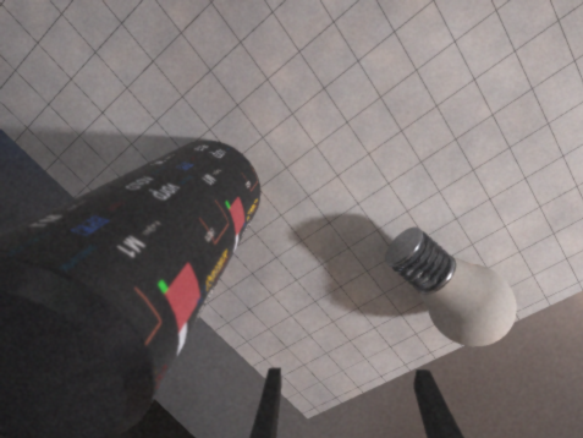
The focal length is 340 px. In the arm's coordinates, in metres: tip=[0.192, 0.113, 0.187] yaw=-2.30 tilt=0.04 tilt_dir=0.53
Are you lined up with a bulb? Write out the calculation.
Bulb: pixel (454, 290)
Where the gripper would land: (340, 230)
Offset right in the image ≈ 0.056 m
Offset up in the image ≈ -0.014 m
Image right, in the arm's axes = (cos(yaw), sin(yaw)) = (cos(-2.30), sin(-2.30)) = (-0.666, -0.746)
Image up, in the arm's axes = (-sin(yaw), cos(yaw)) = (0.746, -0.666)
Move = offset right × image right + offset up × image up = 0.056 × (-0.666, -0.746) + (-0.014) × (0.746, -0.666) = (-0.048, -0.032) m
Goal = tip + move = (0.192, 0.113) + (-0.048, -0.032) = (0.144, 0.081) m
Length of the move = √((-0.048)² + (-0.032)²) = 0.058 m
Lined up (within 0.02 m)? 0.058 ≥ 0.02, so no
